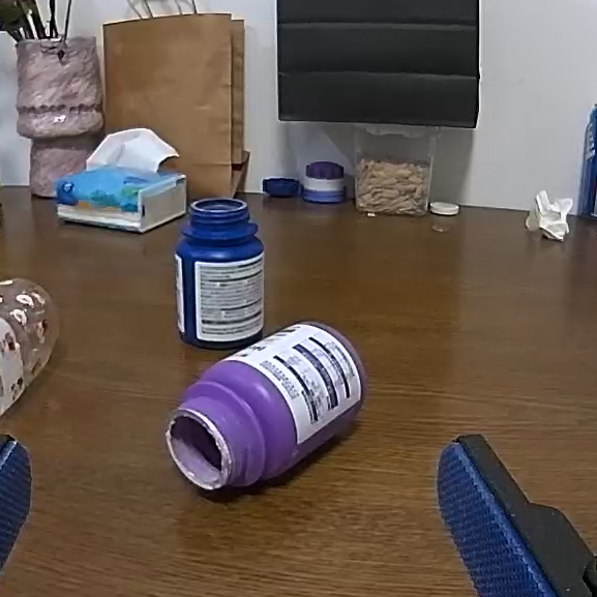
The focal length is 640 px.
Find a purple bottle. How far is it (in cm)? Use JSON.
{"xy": [268, 405], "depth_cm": 28.3}
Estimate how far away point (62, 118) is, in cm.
87.0
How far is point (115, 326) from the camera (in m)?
0.49
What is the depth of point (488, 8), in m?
0.78
